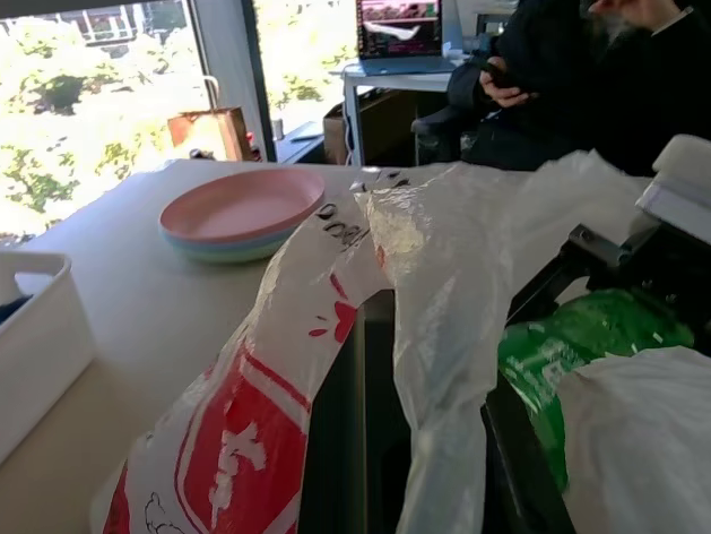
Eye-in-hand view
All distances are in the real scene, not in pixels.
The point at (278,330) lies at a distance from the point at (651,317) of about 12.4cm.
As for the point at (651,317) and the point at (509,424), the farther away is the point at (651,317).
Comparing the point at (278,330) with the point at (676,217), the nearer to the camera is the point at (278,330).
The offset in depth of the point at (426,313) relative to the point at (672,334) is -6.7cm.
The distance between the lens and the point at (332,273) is 12.3cm.
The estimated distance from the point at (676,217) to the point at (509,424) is 13.3cm.
